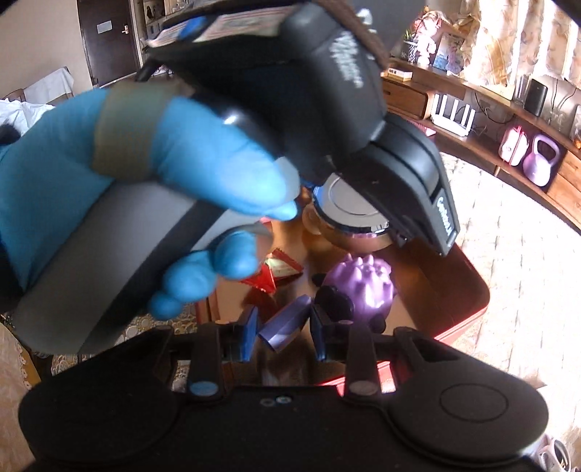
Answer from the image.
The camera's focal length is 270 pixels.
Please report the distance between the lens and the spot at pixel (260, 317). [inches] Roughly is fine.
8 inches.

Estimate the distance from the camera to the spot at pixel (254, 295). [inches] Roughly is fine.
9 inches.

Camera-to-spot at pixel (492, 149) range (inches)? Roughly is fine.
45 inches.

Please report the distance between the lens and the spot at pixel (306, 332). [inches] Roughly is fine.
8 inches.

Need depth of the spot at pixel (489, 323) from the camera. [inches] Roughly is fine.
8 inches.

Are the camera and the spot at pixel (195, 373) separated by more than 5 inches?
No.

